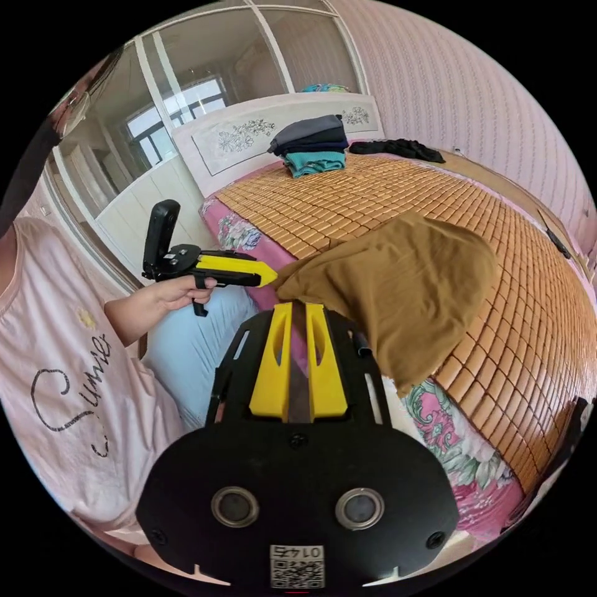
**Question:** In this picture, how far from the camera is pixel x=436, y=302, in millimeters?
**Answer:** ~175 millimeters

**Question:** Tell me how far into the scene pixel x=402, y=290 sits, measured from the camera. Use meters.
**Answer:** ~0.200 meters

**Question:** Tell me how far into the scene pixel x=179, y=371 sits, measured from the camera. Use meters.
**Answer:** ~0.272 meters

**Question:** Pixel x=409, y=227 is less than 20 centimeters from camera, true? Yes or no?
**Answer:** no

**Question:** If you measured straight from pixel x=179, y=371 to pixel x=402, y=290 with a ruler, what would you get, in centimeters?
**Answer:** ~39.6 centimeters

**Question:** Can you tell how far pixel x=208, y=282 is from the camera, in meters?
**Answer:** ~0.202 meters

